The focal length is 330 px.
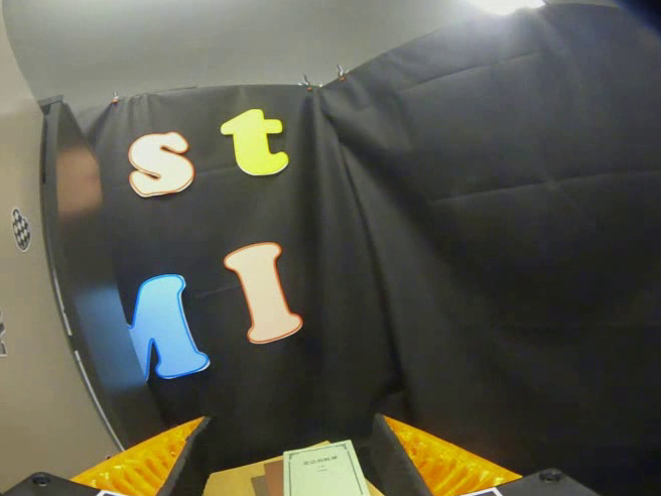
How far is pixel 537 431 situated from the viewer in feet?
1.769

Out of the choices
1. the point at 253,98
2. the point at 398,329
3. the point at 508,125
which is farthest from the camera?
the point at 253,98

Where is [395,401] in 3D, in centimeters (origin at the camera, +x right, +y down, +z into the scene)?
(21.2, 52.0, 86.4)

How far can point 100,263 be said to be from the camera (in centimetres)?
43.2

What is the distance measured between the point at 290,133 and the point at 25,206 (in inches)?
37.24

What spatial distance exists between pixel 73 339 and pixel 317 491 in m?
0.515

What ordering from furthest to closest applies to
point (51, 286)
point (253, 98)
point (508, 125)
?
point (253, 98), point (508, 125), point (51, 286)

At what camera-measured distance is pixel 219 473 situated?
0.610m

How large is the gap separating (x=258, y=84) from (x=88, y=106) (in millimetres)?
632

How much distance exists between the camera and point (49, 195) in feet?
0.876

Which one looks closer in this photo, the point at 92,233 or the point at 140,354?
the point at 92,233

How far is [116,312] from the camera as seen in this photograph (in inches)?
18.17

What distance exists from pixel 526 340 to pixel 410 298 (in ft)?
1.049

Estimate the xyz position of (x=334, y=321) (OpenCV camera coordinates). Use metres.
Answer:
(0.013, 0.245, 0.931)

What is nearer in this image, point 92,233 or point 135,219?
point 92,233

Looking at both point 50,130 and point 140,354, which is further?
point 140,354

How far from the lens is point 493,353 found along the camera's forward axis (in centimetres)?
65.9

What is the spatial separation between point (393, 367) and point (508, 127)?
80.8 centimetres

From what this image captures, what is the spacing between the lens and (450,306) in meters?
0.750

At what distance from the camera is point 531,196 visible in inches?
24.06

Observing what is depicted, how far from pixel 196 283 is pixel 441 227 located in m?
0.653

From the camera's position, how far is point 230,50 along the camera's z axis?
3.166ft

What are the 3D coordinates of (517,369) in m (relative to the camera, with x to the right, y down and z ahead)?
(0.448, 0.297, 0.611)
